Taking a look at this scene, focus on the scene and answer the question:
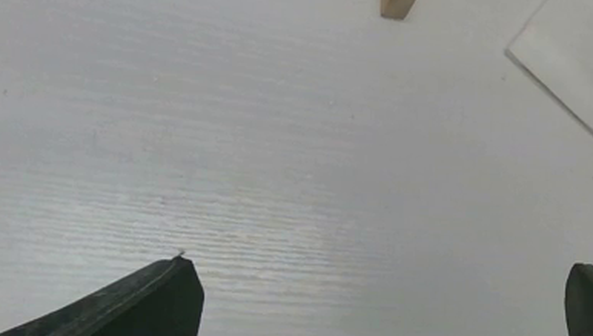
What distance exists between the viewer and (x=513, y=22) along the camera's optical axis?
1.100ft

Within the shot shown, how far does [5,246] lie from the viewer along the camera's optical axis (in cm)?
28.1

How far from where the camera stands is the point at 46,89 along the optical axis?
29.8 centimetres

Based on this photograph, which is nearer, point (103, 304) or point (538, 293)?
point (103, 304)

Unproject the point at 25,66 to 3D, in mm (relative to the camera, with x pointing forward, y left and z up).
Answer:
(299, 110, 42)

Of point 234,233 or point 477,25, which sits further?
point 477,25

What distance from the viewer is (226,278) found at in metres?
0.29

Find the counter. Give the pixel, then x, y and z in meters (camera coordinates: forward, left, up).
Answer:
(48, 102), at (0.296, 0.101, 0.027)

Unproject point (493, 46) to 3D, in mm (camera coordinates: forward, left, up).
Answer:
(331, -101, 62)

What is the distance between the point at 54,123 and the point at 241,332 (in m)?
0.12

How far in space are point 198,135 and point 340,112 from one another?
6.4 cm

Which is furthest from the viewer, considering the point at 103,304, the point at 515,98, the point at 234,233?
the point at 515,98

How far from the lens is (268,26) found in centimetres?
31.8

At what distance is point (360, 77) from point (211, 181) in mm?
85

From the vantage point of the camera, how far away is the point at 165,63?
30.7 cm

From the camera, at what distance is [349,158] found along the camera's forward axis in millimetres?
307

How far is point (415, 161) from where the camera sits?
31.1 cm

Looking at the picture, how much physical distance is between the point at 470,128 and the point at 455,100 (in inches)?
0.61
